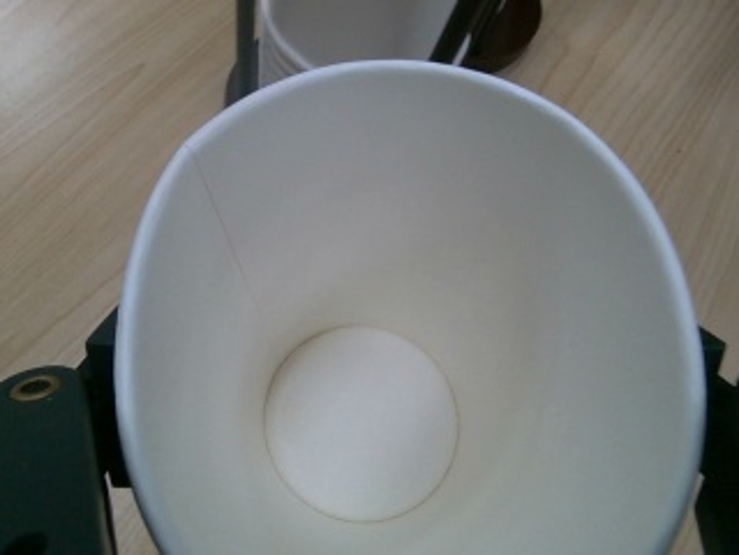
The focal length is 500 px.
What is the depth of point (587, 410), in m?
0.079
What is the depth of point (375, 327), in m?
0.136
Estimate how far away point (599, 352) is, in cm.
7.9
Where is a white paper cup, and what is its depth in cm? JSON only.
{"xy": [409, 375], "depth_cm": 13.1}
